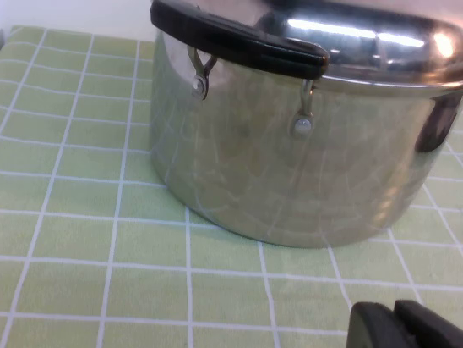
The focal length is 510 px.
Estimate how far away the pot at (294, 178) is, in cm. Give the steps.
Actual size ≈ 18.6 cm
Opposite edges: (150, 124), (452, 124)
Apparent size = 452 - 150 = 302 px
Depth = focal length × actual size / apparent size = 510 × 18.6 / 302 = 31.4 cm
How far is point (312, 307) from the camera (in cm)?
31.2
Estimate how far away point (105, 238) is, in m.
0.335
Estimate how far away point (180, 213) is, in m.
0.362
